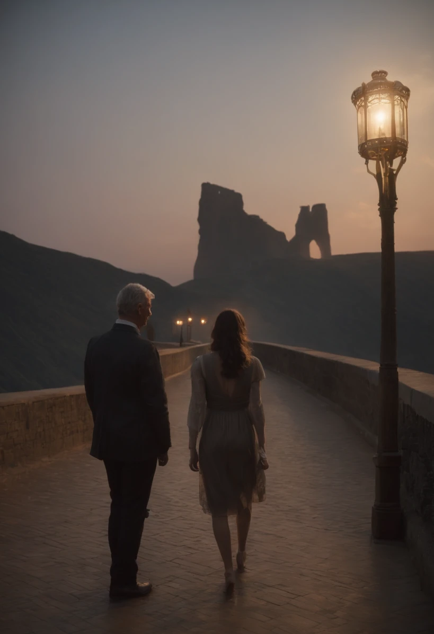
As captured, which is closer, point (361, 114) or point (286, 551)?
point (286, 551)

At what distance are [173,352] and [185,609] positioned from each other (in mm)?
21210

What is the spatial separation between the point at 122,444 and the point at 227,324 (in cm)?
97

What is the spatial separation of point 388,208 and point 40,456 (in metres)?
4.86

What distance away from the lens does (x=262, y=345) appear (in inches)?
1367

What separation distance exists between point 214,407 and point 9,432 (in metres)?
3.74

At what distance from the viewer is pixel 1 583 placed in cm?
408

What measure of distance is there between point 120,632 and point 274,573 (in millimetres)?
1229

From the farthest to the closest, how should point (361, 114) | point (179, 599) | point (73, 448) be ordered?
point (73, 448)
point (361, 114)
point (179, 599)

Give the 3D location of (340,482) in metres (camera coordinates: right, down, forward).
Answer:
(1.29, 1.73, 7.05)

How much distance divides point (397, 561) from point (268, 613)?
1353mm

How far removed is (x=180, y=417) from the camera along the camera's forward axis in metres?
12.4

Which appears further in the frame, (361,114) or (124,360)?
(361,114)

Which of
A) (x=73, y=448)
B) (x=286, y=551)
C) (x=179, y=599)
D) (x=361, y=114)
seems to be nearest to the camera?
(x=179, y=599)

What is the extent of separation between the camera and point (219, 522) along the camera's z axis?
4.08m

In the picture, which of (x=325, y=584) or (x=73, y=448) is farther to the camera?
(x=73, y=448)

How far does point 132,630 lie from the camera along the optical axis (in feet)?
11.2

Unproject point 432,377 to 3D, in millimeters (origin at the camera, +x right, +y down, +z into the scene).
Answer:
(2094, 585, 6568)

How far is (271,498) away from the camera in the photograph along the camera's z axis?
6.38 meters

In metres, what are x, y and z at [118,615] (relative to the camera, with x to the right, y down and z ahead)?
(-0.53, 1.60, 3.62)

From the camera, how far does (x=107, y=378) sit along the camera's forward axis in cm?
402

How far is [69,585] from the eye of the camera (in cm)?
407

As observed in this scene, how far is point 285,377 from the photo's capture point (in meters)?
24.0
